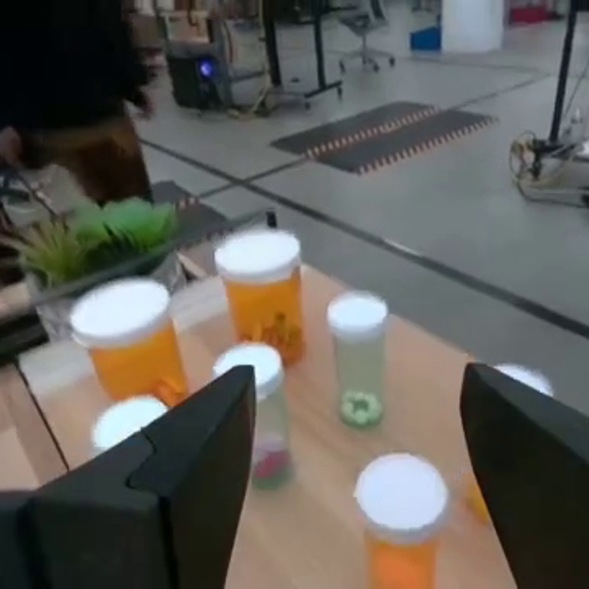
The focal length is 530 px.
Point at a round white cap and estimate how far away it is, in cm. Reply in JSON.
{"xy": [259, 254], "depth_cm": 27.6}
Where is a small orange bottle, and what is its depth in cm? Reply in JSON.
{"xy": [400, 485], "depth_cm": 15.7}
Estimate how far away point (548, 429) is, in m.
0.075
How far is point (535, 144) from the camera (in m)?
3.063
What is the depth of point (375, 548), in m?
0.162
